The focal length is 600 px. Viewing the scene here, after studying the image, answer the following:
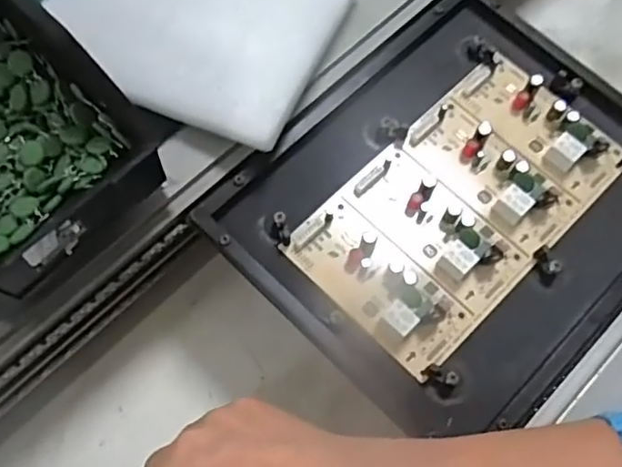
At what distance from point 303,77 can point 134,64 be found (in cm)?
10.9

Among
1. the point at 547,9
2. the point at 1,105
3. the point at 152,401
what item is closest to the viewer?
the point at 1,105

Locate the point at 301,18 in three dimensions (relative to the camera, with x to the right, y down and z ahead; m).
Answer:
(-0.007, -0.142, 0.418)

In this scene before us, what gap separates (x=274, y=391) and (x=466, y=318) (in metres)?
0.162

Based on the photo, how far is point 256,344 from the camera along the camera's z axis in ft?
1.520

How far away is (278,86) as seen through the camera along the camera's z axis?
0.398 meters

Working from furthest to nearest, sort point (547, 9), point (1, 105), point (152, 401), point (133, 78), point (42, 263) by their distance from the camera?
point (547, 9) → point (152, 401) → point (133, 78) → point (1, 105) → point (42, 263)

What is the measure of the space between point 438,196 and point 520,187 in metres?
0.052

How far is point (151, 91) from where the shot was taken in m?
0.391

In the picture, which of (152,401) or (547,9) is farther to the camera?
(547,9)

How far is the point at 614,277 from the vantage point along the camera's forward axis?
38.6 centimetres

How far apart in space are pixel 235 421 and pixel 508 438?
13.6 centimetres

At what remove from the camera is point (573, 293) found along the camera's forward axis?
38.2 cm

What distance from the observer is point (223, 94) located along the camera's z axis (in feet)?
1.297

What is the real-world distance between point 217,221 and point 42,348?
133 millimetres

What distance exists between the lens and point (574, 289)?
0.383 metres

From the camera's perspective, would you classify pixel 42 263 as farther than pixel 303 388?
No

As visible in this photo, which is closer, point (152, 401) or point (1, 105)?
point (1, 105)

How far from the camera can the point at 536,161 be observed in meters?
0.422

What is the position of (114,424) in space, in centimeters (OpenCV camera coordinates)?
(-14.7, 14.3, 43.0)

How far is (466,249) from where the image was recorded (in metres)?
0.375

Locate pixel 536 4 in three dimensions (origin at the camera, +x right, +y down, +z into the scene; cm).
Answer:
(22.2, -22.2, 62.0)

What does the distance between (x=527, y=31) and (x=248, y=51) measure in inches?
8.07
